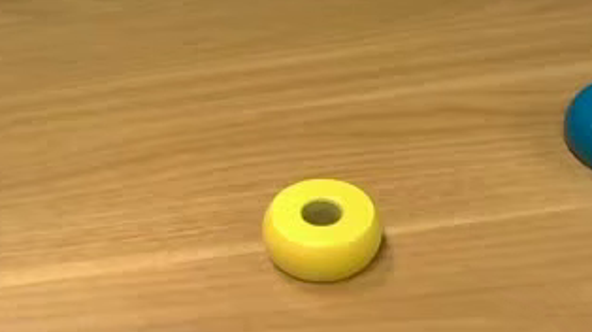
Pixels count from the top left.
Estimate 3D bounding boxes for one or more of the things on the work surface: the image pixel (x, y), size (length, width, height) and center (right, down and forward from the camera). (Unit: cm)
yellow ring: [313, 229], [4.6, 4.0, 2.0], [1.0, 2.9, 30.1] cm

